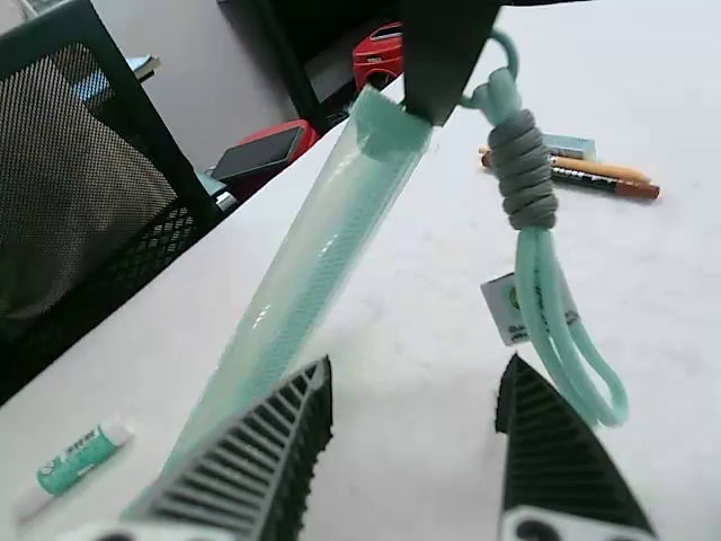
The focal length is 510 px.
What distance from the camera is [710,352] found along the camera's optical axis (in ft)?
0.783

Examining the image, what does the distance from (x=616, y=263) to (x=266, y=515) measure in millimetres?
283

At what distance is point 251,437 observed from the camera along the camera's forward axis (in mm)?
95

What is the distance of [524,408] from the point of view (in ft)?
0.348

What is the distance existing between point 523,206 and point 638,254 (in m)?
0.200

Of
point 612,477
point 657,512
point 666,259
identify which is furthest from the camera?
point 666,259

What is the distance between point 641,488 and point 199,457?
0.648 feet

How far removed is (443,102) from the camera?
134 mm

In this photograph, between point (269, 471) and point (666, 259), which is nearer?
point (269, 471)

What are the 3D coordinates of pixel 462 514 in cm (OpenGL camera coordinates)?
(4.9, -10.9, -22.5)

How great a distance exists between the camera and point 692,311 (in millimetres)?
259

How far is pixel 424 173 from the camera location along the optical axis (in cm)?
45.0

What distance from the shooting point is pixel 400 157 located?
154 millimetres

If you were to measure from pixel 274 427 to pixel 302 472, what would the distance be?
0.010m

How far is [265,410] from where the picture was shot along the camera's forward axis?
0.105 metres

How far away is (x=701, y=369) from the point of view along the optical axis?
0.769ft

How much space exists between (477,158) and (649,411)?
259 millimetres

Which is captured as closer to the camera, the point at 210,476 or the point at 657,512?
the point at 210,476

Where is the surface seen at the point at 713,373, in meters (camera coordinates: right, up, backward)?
(0.164, -0.049, -0.231)

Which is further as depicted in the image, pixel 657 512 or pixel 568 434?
pixel 657 512

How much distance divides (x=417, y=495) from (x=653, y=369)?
0.127 meters

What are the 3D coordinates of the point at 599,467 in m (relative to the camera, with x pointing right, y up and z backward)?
(0.043, -0.034, -0.088)

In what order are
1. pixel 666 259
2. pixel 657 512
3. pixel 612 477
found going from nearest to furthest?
pixel 612 477
pixel 657 512
pixel 666 259
